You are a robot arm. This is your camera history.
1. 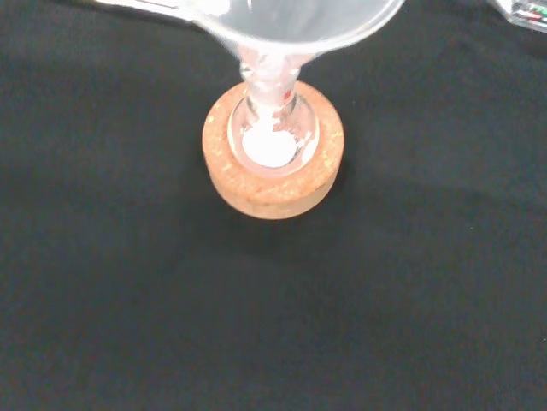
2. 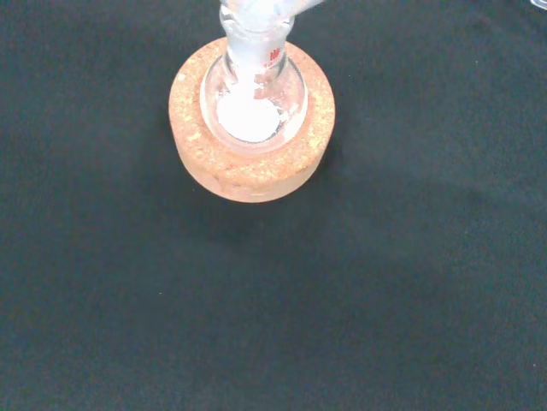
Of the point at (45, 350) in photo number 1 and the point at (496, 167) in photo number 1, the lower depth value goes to the point at (45, 350) in photo number 1.
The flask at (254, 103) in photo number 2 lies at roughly 22.9 cm from the camera.
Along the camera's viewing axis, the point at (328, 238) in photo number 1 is 29.5 cm out.
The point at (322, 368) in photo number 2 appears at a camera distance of 23.9 cm.
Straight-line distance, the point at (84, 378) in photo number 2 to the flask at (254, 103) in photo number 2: 14.1 cm.
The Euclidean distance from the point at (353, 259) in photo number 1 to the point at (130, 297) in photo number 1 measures 12.3 cm.
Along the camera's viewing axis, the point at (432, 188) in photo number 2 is 27.1 cm out.
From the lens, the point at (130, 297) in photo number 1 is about 28.1 cm away.
